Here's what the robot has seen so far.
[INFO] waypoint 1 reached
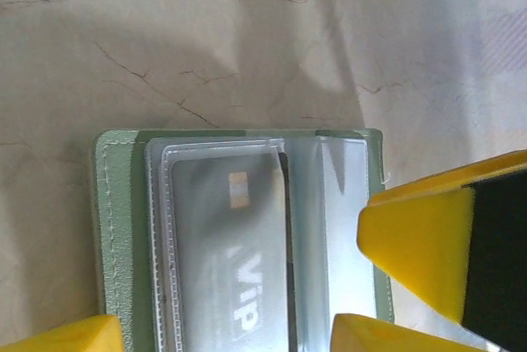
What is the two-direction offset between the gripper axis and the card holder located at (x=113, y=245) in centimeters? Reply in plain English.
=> Jog 2.9 cm left and 1.5 cm up.
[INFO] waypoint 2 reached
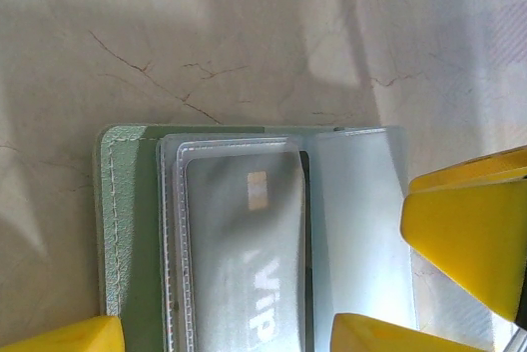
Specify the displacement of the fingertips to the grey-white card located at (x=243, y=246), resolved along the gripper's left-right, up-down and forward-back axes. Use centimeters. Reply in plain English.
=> I'd say 0.5 cm right, 0.7 cm up and 2.6 cm forward.
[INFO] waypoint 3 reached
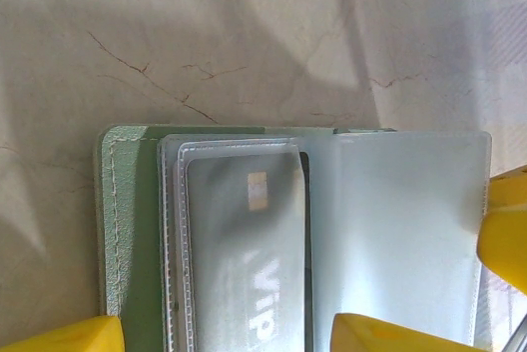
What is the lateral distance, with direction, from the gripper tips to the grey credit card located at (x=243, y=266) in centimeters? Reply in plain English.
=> Estimate: 0.5 cm right.
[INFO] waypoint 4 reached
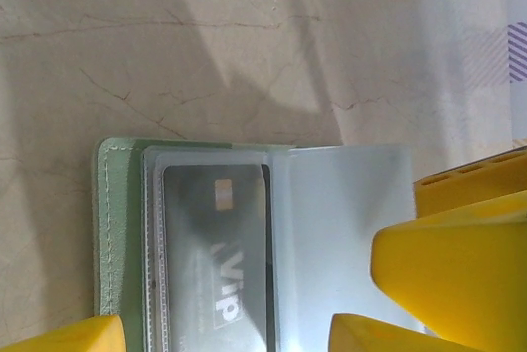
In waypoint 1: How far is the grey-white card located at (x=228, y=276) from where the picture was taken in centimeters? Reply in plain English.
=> It's 12.1 cm away.
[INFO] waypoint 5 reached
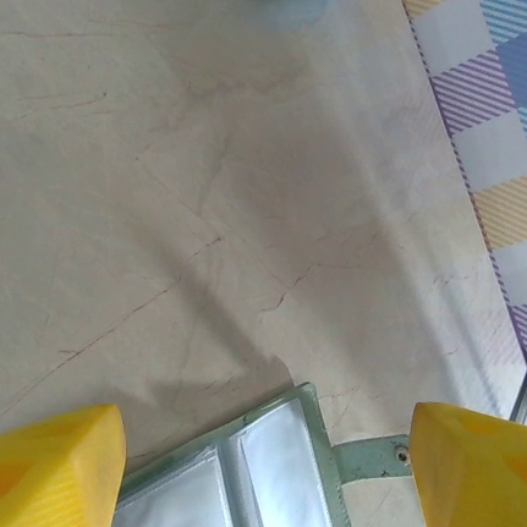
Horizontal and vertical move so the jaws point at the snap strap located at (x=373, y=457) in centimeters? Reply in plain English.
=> That's 6.1 cm right and 14.6 cm down.
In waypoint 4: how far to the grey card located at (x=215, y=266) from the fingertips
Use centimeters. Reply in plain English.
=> It measures 4.6 cm.
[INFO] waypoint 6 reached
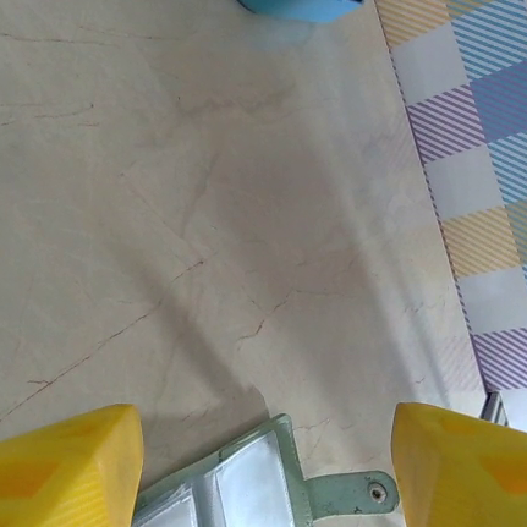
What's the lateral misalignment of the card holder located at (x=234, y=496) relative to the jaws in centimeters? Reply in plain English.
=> Best guess: 1.3 cm left.
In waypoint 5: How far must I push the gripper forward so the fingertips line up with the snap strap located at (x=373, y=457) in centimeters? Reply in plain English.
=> 11.7 cm in the pointing direction.
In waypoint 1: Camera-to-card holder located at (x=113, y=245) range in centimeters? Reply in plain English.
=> Looks like 10.0 cm.
